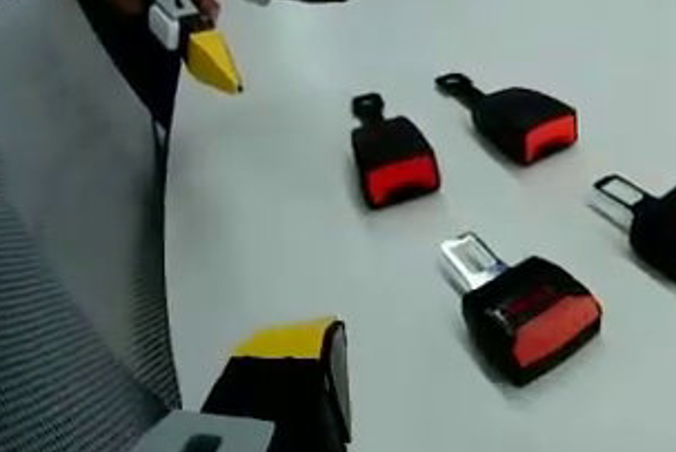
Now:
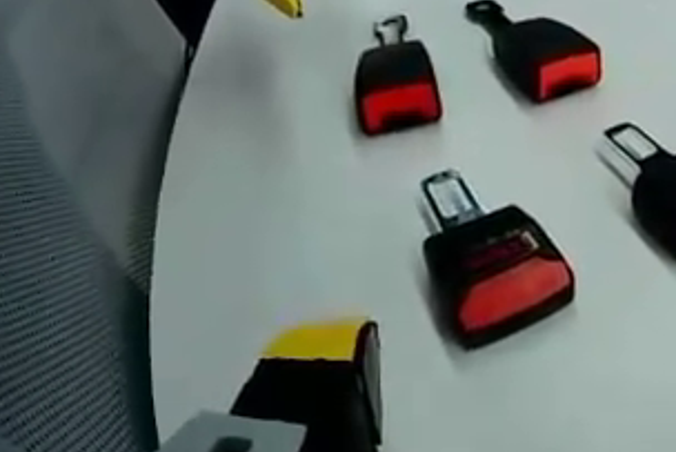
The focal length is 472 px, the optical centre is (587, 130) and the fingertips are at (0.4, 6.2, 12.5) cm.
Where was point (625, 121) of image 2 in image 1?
[611, 173]
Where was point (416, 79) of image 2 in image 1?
[413, 152]
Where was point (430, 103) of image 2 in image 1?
[429, 174]
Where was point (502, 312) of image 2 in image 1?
[544, 349]
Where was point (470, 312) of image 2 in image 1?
[518, 353]
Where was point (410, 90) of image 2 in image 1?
[409, 163]
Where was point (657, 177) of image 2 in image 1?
[648, 218]
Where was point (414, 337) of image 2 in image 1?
[465, 384]
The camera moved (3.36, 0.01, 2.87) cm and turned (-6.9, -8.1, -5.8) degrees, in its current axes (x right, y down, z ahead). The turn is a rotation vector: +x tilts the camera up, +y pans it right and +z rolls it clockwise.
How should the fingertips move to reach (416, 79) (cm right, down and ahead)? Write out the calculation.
Match in image 1: (413, 152)
Lens distortion: small
Without the rotation = (413, 152) rotated by (6.9, 8.1, 5.8) degrees = (487, 82)
Disparity in x = 487 - 416 = 71 px
Pixels from centre = 487 - 587 = -100 px
Depth = (focal length · move right - pixels from centre · move ahead) / disparity = (472 · 3.36 - (-100) · 2.87) / 71 = (1585.92 - (-287)) / 71 = 1872.92 / 71 = 26.4 cm
Right of the camera ≈ -10.1 cm
Down from the camera ≈ -3.0 cm
Offset = (right, down, depth) - fingertips = (-10.1, -3.0, 26.4) - (0.4, 6.2, 12.5) = (-10.5, -9.2, 13.9) cm
Between the fingers? no
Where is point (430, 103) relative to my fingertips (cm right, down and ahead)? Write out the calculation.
Match in image 1: (429, 174)
Lens distortion: small
Without the rotation = (429, 174) rotated by (6.9, 8.1, 5.8) degrees = (500, 104)
Disparity in x = 500 - 430 = 70 px
Pixels from centre = 500 - 587 = -87 px
Depth = (focal length · move right - pixels from centre · move ahead) / disparity = (472 · 3.36 - (-87) · 2.87) / 70 = (1585.92 - (-249.69)) / 70 = 1835.61 / 70 = 26.2 cm
Right of the camera ≈ -9.1 cm
Down from the camera ≈ -1.5 cm
Offset = (right, down, depth) - fingertips = (-9.1, -1.5, 26.2) - (0.4, 6.2, 12.5) = (-9.5, -7.7, 13.7) cm
Between the fingers? no
